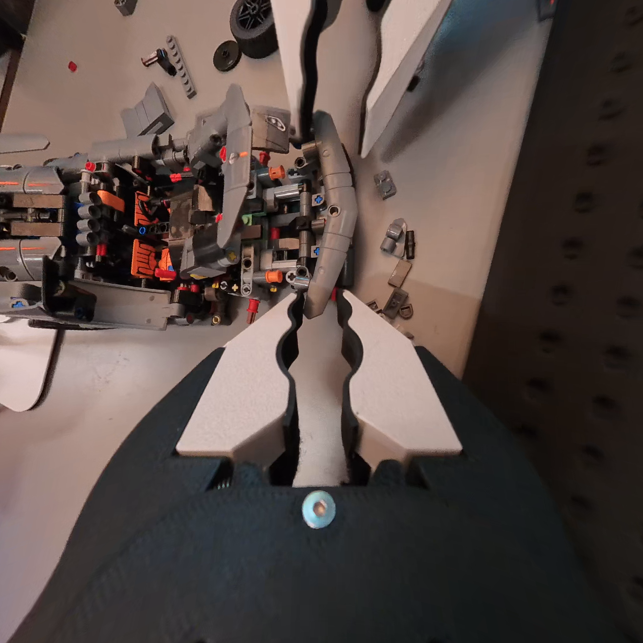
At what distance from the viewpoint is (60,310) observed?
5.02 inches

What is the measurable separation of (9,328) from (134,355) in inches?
6.28

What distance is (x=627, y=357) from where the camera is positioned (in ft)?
0.369

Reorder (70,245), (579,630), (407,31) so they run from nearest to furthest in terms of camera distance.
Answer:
1. (579,630)
2. (407,31)
3. (70,245)

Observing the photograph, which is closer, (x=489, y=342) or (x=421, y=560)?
(x=421, y=560)

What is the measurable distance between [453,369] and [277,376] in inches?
4.34

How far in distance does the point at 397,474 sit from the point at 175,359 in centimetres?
19.6

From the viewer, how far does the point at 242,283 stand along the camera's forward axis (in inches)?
6.30

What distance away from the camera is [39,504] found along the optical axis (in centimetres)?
23.5

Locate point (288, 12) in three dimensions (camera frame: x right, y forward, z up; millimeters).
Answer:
(-14, 114, 130)

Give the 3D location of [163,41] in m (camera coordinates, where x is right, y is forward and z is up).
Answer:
(-0.138, 0.236, 0.245)

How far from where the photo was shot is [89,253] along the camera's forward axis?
0.162 meters

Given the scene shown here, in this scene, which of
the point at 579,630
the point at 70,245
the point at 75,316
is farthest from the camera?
the point at 70,245

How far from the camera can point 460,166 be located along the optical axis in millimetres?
157

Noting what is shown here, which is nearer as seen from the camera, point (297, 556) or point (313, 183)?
point (297, 556)

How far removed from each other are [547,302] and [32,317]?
244mm

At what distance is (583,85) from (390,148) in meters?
0.090

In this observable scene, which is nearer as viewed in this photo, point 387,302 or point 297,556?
point 297,556

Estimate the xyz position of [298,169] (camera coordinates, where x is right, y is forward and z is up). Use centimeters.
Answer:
(-1.3, 15.6, 8.8)

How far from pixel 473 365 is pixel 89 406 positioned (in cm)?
29.2

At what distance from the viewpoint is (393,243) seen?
0.159 metres

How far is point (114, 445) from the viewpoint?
21.6cm

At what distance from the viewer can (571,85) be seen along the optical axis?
0.130 m
